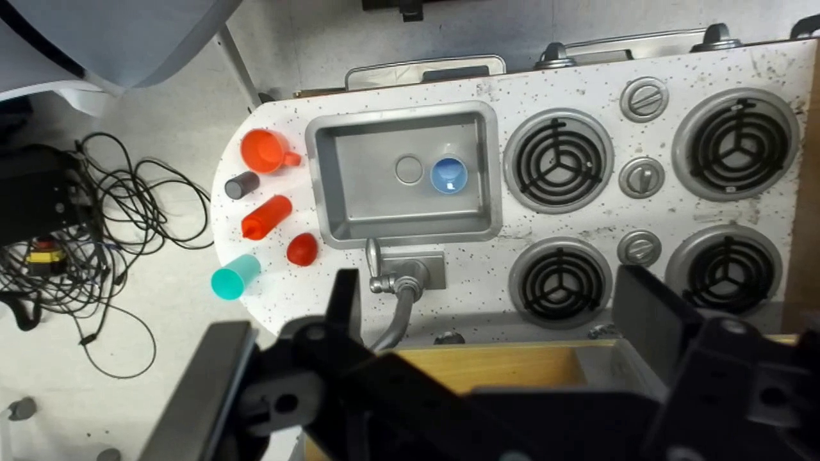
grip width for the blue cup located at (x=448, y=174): 0.047m
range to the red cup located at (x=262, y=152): 0.602m
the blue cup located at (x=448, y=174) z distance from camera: 0.602m
